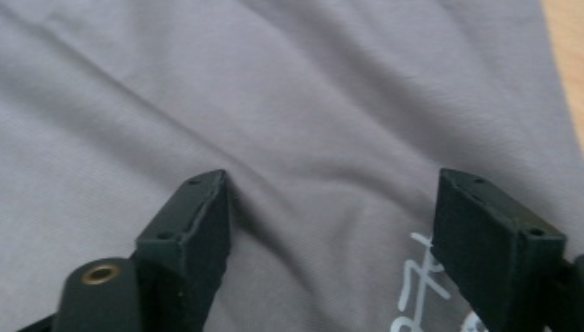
- farther item, the surface at (492, 247) vs the surface at (87, 252): surface at (87, 252)
- distance camera to the surface at (349, 35) (cm): 12.4
- the surface at (67, 235) distance from viewpoint (cm): 9.9
- the surface at (330, 314) distance to camera (cm): 8.8
- Distance (the surface at (67, 235), the surface at (87, 252)) (cm): 0.8
